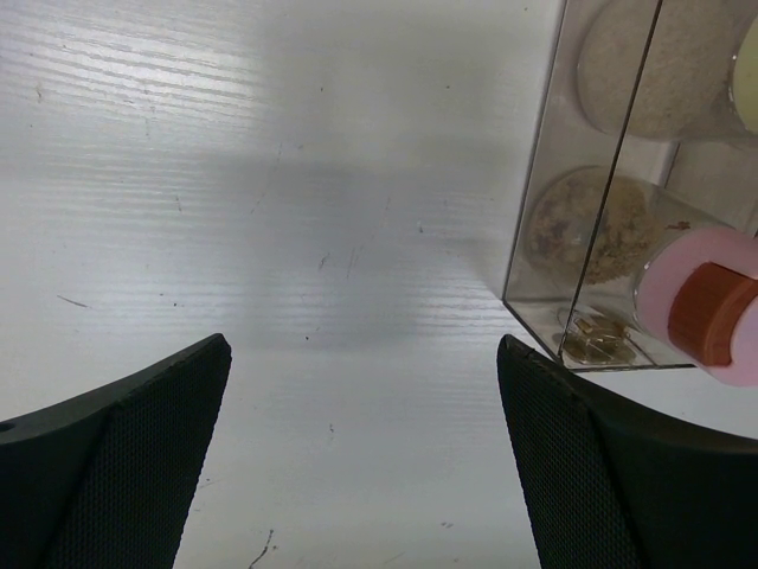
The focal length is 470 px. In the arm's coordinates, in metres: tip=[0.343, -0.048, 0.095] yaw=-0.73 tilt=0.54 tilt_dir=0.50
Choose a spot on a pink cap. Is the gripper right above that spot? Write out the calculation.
Pink cap: pixel (699, 289)
Going straight down, the gripper lands at: (333, 261)
Offset right in the image ~ 0.106 m
Offset up in the image ~ 0.017 m (measured parallel to the ground, though from here the point appears below the landing spot)
Image right, in the arm's axes = (cos(yaw), sin(yaw)) = (cos(-0.73), sin(-0.73)) = (0.745, -0.667)
Image up, in the arm's axes = (-sin(yaw), cos(yaw)) = (0.667, 0.745)
Move = offset right * image right + offset up * image up = 0.106 * (0.745, -0.667) + 0.017 * (0.667, 0.745) = (0.090, -0.058) m
Goal = tip + move = (0.343, -0.048) + (0.090, -0.058) = (0.433, -0.106) m
Length of the move = sqrt(0.090**2 + (-0.058)**2) = 0.107 m
Lined up (within 0.02 m)? 0.107 >= 0.02, so no
